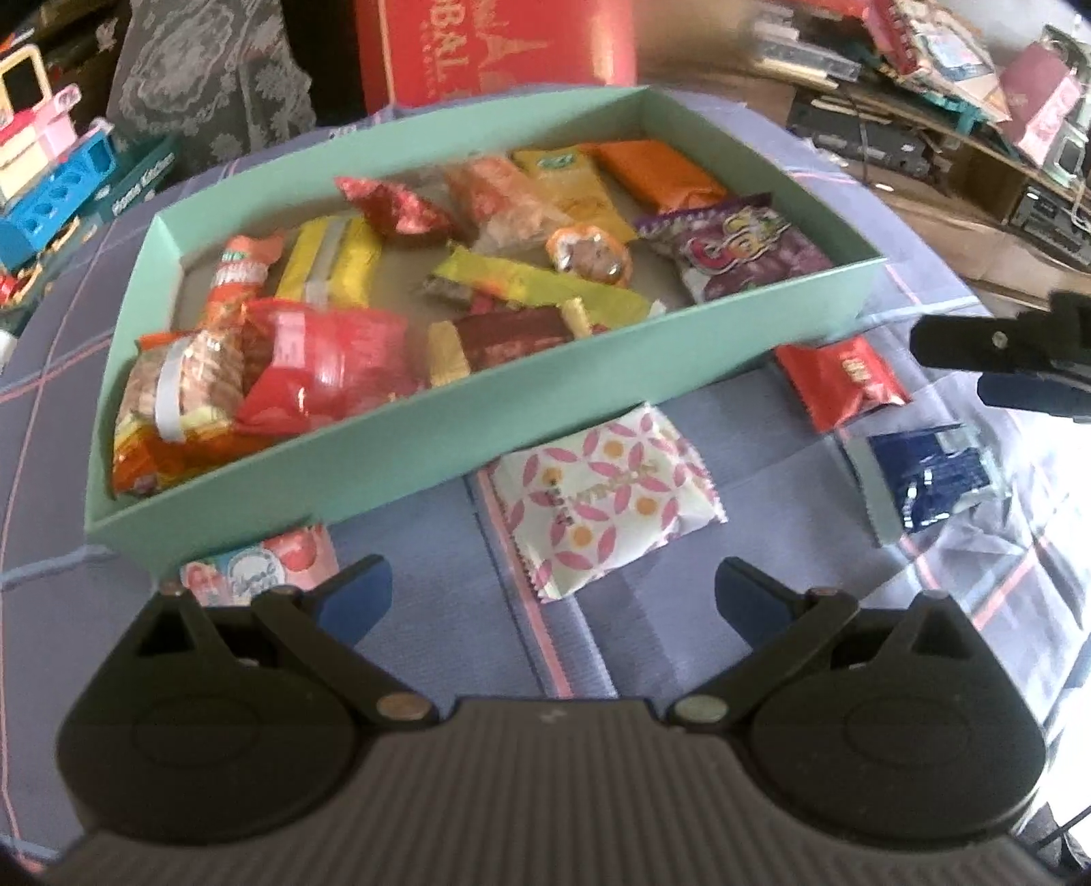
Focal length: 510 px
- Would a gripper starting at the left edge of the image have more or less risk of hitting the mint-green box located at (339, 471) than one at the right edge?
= more
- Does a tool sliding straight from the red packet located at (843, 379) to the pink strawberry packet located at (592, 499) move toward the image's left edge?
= yes
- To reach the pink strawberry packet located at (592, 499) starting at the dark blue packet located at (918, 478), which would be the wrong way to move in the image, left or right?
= right
